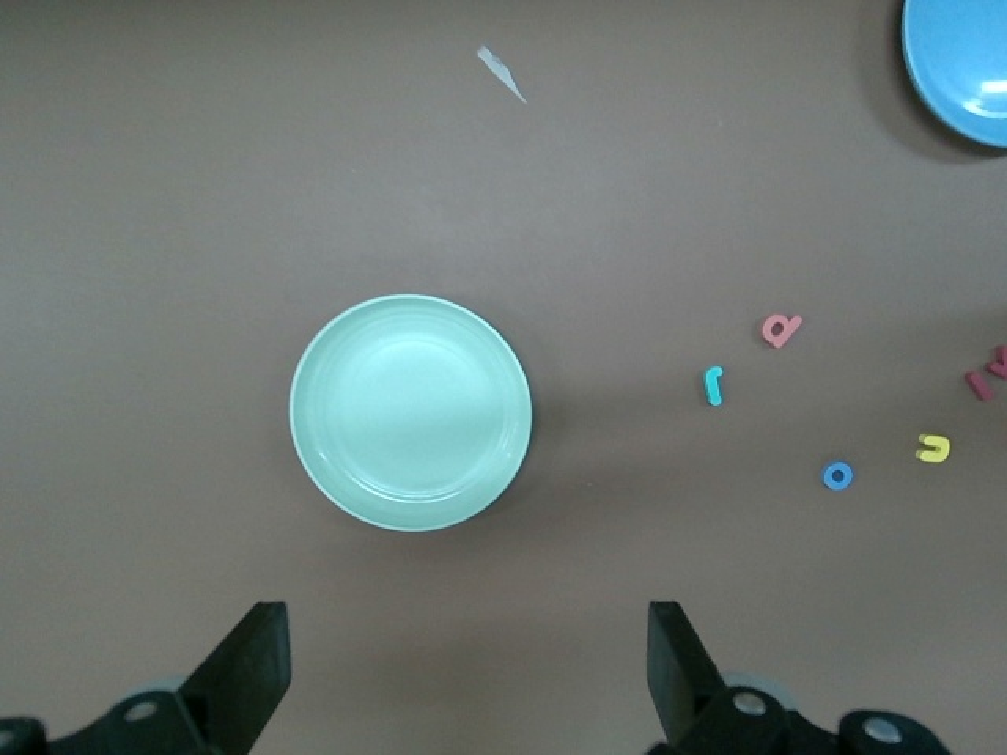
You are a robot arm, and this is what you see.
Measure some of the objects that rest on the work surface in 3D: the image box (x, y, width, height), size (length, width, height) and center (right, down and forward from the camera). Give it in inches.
1. mint green plate: [290, 294, 242, 238]; [7.5, 7.5, 1.0]; [-3.0, 1.2, 20.2] in

